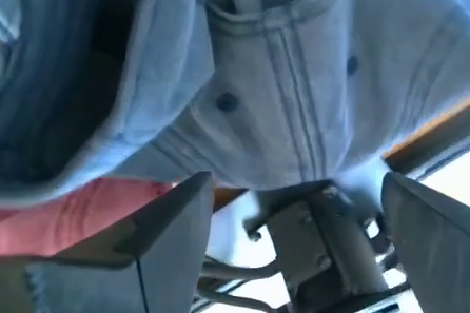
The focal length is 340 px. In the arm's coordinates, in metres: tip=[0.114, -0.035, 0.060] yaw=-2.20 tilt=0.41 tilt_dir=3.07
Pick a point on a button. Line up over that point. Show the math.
Button: at (228, 101)
Going straight down, the gripper lands at: (261, 99)
Error right in the image ≈ -0.015 m
Error up in the image ≈ 0.002 m
Image right, in the arm's axes = (cos(yaw), sin(yaw)) = (cos(-2.20), sin(-2.20)) = (-0.589, -0.808)
Image up, in the arm's axes = (-sin(yaw), cos(yaw)) = (0.808, -0.589)
Move = error right × image right + error up × image up = -0.015 × (-0.589, -0.808) + 0.002 × (0.808, -0.589) = (0.010, 0.011) m
Goal = tip + move = (0.114, -0.035) + (0.010, 0.011) = (0.124, -0.024) m
Length of the move = √(0.010² + 0.011²) = 0.015 m
Lined up before the move (within 0.02 m)? 0.015 < 0.02, so yes
